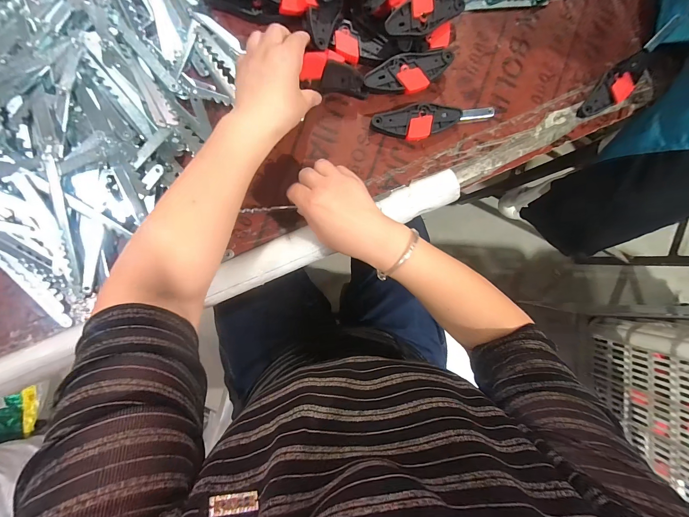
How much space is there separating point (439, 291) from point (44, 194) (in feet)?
1.486

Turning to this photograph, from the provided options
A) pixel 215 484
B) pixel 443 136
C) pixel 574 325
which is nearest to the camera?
pixel 215 484

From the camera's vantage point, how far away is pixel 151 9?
14.09 inches

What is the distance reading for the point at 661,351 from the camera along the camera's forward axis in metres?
0.631

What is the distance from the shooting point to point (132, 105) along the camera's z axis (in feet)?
1.121

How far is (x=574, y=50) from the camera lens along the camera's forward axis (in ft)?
1.412

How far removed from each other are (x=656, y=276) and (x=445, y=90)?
1437mm

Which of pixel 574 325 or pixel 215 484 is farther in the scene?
pixel 574 325

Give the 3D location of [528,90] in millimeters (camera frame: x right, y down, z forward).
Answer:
(269, -245, 427)

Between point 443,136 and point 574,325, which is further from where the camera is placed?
point 574,325

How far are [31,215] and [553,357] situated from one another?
22.96 inches

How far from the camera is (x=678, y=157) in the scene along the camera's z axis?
0.412m

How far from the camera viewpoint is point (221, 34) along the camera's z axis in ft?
1.223

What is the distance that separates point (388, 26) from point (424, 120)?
122 mm

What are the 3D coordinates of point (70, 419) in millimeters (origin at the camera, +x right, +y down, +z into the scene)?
(-162, 95, 173)

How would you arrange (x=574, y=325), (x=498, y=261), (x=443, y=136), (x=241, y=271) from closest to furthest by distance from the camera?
1. (x=241, y=271)
2. (x=443, y=136)
3. (x=574, y=325)
4. (x=498, y=261)

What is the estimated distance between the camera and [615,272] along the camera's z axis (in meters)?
1.190

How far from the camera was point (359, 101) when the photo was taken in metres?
0.400

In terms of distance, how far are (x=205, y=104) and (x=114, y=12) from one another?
0.418 ft

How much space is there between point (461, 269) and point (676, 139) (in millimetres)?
395

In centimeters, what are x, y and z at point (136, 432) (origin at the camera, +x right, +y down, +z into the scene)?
(-12.5, 10.4, 17.6)

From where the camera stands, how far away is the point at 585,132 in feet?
1.415

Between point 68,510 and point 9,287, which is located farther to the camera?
point 9,287
